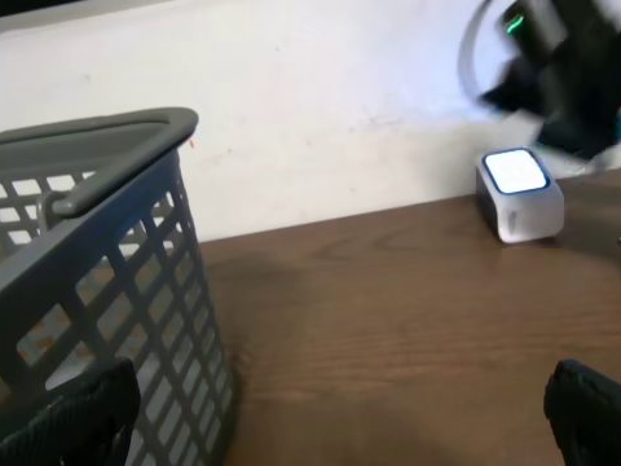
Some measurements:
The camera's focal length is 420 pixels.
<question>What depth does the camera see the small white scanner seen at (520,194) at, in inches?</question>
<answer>It's 20.2 inches away.</answer>
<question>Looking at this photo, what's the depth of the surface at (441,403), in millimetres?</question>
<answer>Estimated at 364 millimetres.</answer>
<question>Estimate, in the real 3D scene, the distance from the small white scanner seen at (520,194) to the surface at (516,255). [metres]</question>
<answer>Estimated: 0.077 metres.</answer>
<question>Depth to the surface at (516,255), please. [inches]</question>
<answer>Roughly 20.2 inches.</answer>
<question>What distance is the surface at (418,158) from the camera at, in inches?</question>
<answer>25.1 inches.</answer>
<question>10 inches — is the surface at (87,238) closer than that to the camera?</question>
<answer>yes</answer>
